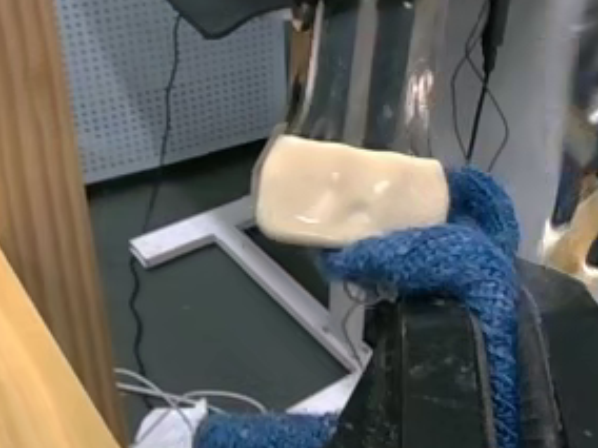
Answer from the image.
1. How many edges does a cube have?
Twelve edges
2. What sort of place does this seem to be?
It looks like an indoor workspace with a dark floor and a perforated panel.
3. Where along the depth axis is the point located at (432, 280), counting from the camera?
8.5 centimeters
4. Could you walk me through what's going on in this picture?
A black gripper is in view with fuzzy blue material around it, next to a smooth, cream-colored piece with rounded corners. Behind it are a white angular frame, some loose cables and a panel dotted with small holes. Wooden pieces run along the left side.
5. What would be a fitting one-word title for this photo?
Workshop
